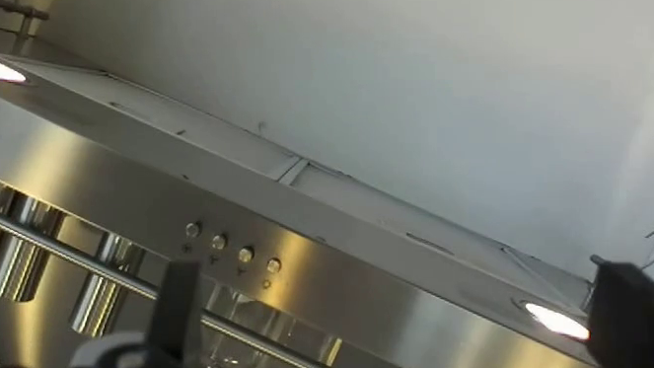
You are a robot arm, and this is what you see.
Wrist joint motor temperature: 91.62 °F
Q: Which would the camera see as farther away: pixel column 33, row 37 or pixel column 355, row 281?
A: pixel column 33, row 37
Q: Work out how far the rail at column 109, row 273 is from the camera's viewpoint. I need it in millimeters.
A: 443 millimeters
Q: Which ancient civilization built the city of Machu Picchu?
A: The Inca
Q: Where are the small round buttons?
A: The small round buttons are on the front panel of the metal hood.
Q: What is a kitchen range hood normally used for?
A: Removing smoke, steam and cooking smells
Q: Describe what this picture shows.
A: A tilted view of a shiny stainless steel range hood with lights turned on, with a metal rail and shiny cylinders nearby and dark gripper parts at the edges.
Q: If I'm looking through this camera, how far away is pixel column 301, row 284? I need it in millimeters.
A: 420 millimeters
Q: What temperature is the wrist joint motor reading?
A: 91.62 °F
